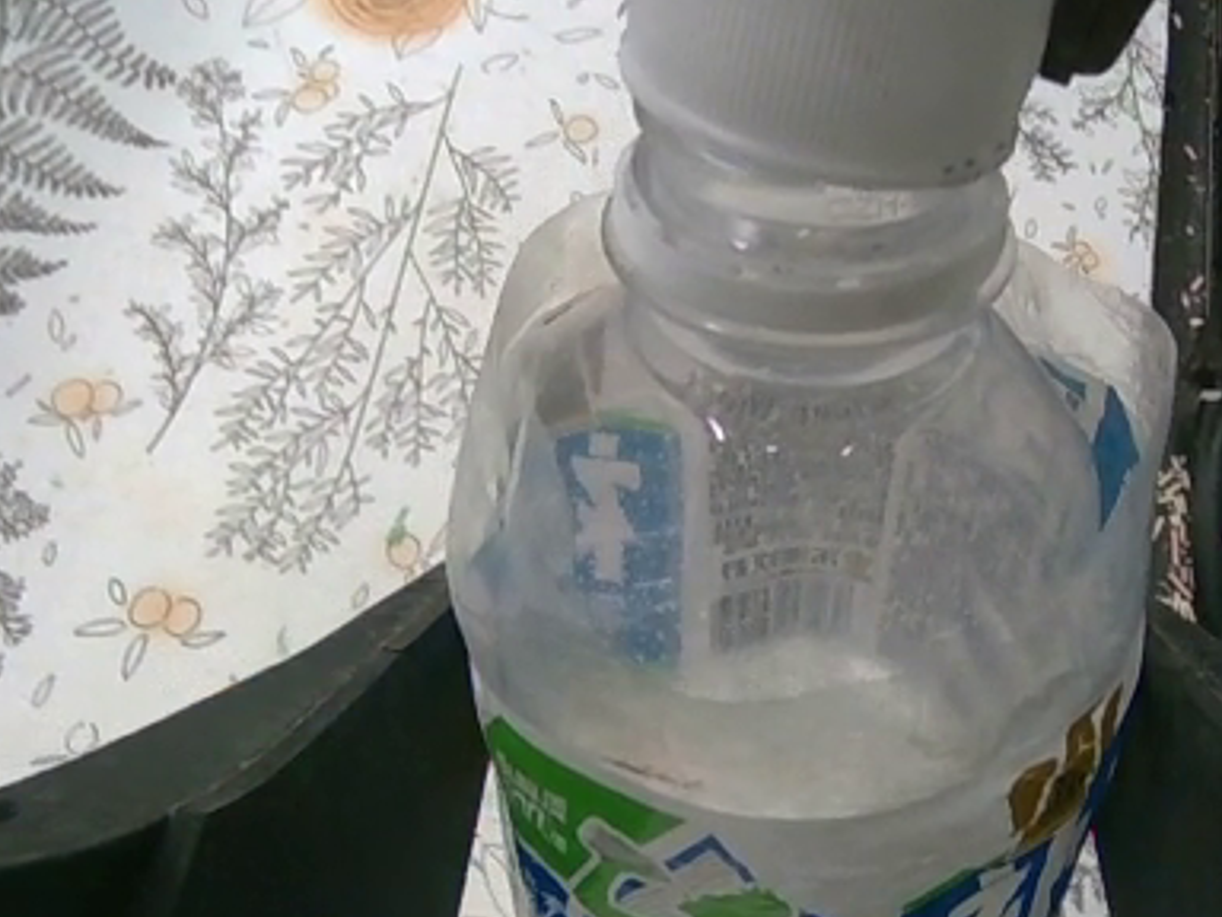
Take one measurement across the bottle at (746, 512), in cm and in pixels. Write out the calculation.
Physical span ~ 6.6 cm
Edge pixels: (458, 479), (1148, 558)
Span in pixels = sqrt((1148 - 458)**2 + (558 - 479)**2) = 695 px
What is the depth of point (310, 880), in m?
0.092
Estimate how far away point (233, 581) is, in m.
0.294
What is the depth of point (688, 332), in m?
0.100
